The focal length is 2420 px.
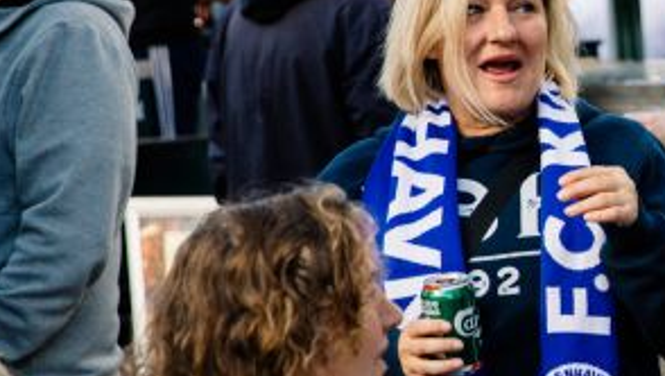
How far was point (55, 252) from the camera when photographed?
5329 millimetres

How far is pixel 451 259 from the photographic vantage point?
4458 mm

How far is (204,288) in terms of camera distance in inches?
130

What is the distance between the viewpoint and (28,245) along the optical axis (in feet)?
17.5

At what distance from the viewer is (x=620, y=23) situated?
31.0ft

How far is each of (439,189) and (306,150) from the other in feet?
8.31

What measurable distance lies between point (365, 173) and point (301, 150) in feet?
7.44

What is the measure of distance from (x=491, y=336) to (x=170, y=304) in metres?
1.23

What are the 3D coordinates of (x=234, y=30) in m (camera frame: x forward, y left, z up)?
(7.33, 0.30, 0.47)

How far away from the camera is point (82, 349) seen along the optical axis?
5.55 meters

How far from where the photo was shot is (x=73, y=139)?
5383mm

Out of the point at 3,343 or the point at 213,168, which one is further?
the point at 213,168

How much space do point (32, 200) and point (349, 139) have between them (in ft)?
5.98

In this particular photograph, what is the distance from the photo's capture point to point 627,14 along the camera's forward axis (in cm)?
947

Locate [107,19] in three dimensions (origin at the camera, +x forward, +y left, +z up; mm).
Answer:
(5604, 517, 388)

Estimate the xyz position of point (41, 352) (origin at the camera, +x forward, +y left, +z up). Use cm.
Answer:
(548, 65, -37)

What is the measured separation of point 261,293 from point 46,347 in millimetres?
2286

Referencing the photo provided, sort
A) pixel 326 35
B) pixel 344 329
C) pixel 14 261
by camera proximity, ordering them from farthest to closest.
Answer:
1. pixel 326 35
2. pixel 14 261
3. pixel 344 329

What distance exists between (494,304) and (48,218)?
1.28 metres

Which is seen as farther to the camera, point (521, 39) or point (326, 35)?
point (326, 35)

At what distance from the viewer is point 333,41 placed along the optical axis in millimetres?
6989

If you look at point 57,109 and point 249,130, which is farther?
point 249,130

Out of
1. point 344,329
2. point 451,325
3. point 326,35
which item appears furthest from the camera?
point 326,35
